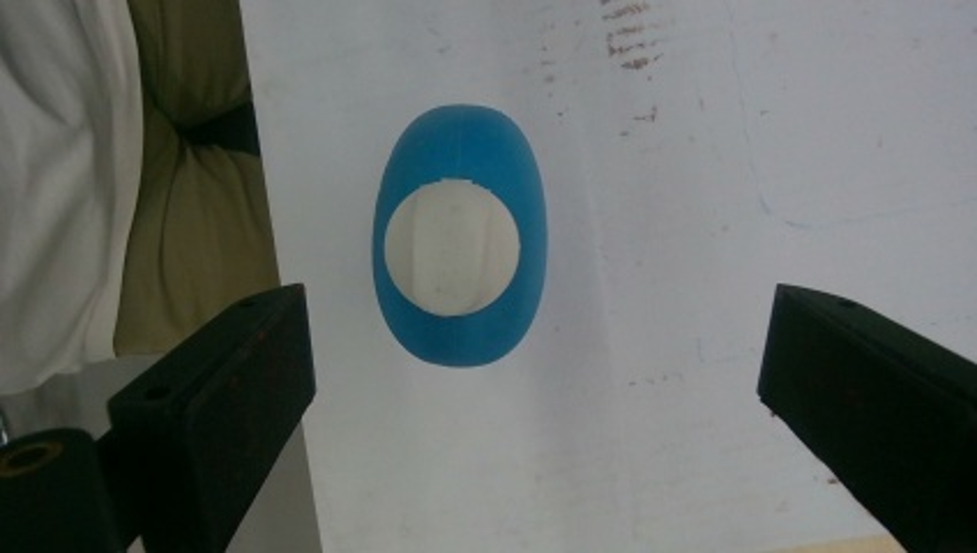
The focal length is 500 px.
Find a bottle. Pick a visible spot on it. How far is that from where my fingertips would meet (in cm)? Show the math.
Where the fingertips would meet: at (527, 305), depth ≈ 11.2 cm
Bottle: at (457, 330), depth ≈ 14.2 cm
Forward = object depth - fingertip depth = 14.2 - 11.2 = 3.0 cm
Right of the fingertips ≈ -1.8 cm
Down from the fingertips ≈ 0.9 cm
Distance = √(forward² + right² + down²) = √(3.0² + (-1.8)² + 0.9²) = 3.6 cm
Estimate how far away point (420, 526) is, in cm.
31.1
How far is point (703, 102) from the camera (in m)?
0.310
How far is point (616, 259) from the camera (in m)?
0.311
